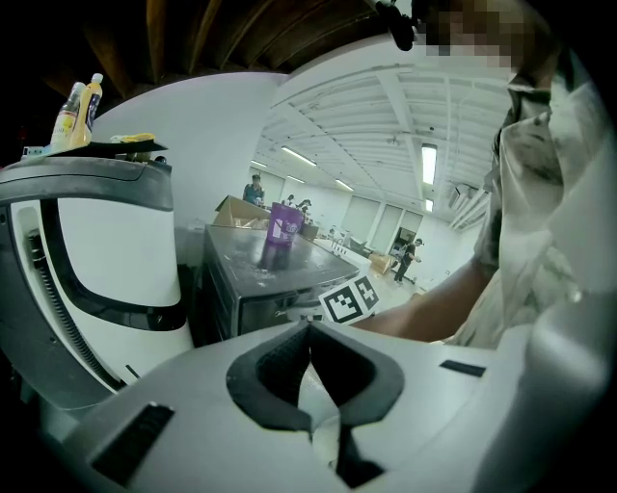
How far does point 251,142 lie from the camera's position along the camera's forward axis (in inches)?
54.58

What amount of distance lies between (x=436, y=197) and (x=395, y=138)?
2.774 meters

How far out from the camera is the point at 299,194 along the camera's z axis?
17.574ft

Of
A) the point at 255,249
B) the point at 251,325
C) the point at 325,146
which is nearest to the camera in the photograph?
the point at 251,325

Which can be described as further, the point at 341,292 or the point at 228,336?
the point at 228,336

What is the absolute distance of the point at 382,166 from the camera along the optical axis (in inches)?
117.14

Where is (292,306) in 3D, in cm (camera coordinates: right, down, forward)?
(-3.5, 13.6, 32.5)

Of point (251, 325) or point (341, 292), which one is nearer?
point (341, 292)

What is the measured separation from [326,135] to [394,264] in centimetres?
438.2

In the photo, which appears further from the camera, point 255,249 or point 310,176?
point 310,176

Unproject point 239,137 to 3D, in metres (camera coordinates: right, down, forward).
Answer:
(-0.736, -1.209, 1.257)

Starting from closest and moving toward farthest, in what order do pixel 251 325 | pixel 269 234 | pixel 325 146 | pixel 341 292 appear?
pixel 341 292 < pixel 251 325 < pixel 269 234 < pixel 325 146

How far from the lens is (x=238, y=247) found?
49.6 cm

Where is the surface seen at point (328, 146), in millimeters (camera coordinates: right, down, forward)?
(492, -2441, 3038)

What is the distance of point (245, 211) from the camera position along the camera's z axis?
3.868 feet

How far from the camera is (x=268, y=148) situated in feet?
13.515

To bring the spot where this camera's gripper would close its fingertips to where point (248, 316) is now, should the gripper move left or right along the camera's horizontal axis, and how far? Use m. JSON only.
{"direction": "left", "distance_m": 0.144}

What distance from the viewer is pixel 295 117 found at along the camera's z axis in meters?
2.238

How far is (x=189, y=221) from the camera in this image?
3.095 feet

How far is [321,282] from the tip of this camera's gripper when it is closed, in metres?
0.346

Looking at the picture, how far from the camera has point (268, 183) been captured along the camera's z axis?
5098 mm

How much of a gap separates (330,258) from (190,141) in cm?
156.5

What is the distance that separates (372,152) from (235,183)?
280.2cm

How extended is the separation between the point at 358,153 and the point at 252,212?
3.036 m

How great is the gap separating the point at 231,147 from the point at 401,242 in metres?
5.468

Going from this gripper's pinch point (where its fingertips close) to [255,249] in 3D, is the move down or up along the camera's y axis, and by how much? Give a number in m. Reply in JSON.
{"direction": "up", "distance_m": 0.048}

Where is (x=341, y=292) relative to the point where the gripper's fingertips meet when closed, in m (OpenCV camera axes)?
(0.046, 0.016, 0.111)
